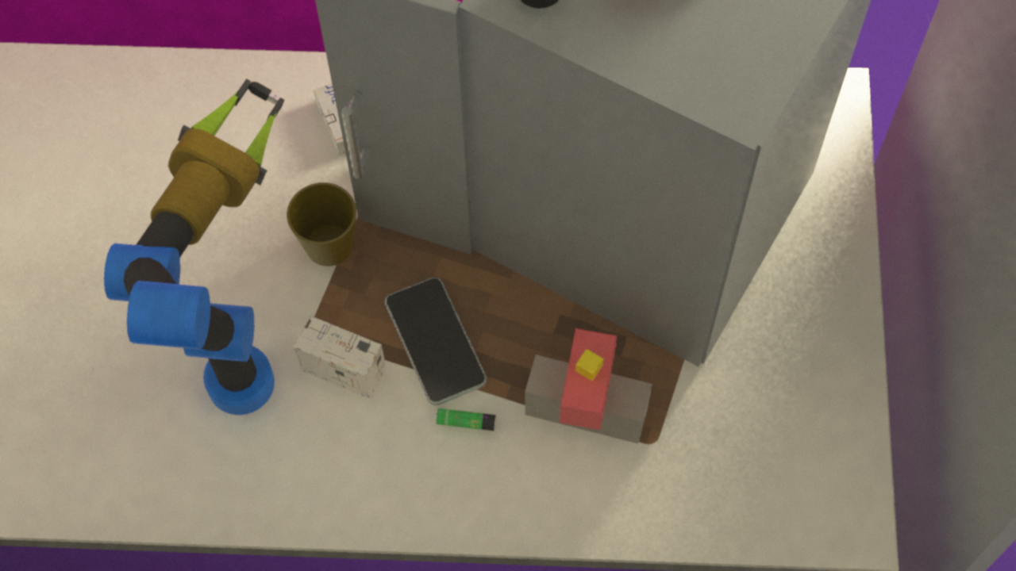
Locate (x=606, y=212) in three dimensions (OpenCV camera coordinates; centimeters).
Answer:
(10.0, -7.3, 167.0)

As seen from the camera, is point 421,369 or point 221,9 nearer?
point 421,369

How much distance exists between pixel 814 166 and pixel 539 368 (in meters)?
0.432

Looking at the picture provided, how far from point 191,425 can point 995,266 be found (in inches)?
34.66

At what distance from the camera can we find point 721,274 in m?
1.647

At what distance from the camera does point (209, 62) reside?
2.046 meters

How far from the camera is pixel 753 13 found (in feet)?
4.853

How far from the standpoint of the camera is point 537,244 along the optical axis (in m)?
1.825

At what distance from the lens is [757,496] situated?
1805 millimetres

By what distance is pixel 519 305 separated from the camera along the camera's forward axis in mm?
1903

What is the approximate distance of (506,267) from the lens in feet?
6.312

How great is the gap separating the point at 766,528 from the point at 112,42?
138.3cm

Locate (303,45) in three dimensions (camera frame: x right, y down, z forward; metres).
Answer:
(-0.321, -0.378, 2.595)

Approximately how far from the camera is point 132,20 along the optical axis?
2550mm

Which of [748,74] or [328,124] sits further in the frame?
[328,124]

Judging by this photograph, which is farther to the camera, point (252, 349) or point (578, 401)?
point (252, 349)

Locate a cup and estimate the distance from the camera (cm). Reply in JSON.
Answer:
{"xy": [323, 222], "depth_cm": 193.9}

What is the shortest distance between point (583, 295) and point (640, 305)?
0.285 feet
